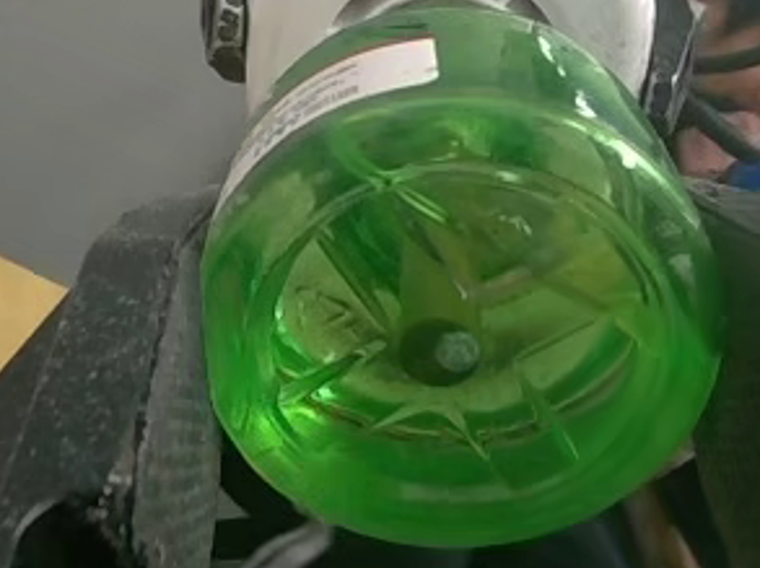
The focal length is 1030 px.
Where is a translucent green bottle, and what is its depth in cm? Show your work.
Position in the image: (460, 278)
Edge pixels: (206, 305), (708, 246)
Size in the image = √((708 − 206)² + (305 − 246)²) = 505 px
Real size ≈ 4.1 cm
Distance from the camera = focal length × real size ÷ size in the image = 1030 × 4.1 ÷ 505 = 8.4 cm
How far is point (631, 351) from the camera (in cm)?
8.4
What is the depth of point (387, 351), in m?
0.088
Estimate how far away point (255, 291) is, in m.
0.085
